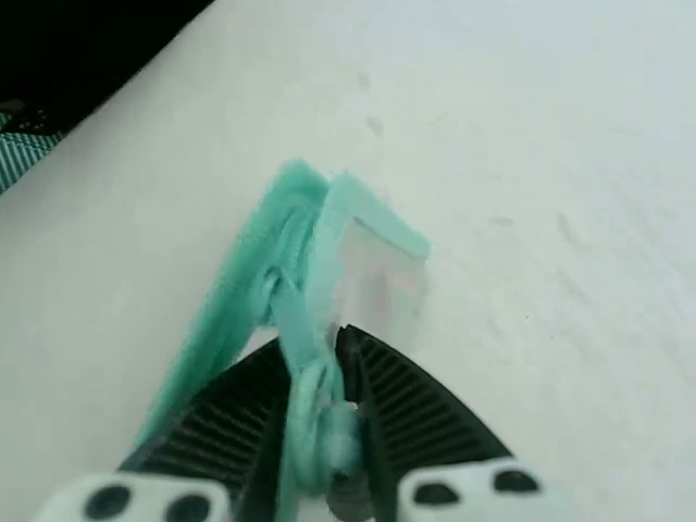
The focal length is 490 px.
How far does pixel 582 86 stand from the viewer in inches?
9.91

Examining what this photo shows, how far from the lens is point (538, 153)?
0.850 ft

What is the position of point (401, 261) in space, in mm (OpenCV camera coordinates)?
(23, 0, 276)

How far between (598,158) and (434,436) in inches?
8.25

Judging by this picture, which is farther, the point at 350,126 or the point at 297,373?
the point at 350,126

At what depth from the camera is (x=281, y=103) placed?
30.4 cm

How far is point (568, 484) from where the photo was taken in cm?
25.8

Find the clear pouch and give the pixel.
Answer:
[327,250]

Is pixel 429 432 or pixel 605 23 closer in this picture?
pixel 429 432

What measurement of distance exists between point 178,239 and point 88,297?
3.46 inches

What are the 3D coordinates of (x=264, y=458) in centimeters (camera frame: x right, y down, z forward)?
(-1.8, 3.6, 9.1)

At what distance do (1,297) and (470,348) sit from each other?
35.7cm

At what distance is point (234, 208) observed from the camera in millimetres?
316

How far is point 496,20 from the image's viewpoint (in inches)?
10.38

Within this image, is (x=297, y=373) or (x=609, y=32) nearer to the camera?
(x=297, y=373)

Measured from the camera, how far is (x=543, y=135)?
0.258 m

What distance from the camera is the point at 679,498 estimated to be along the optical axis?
0.793ft
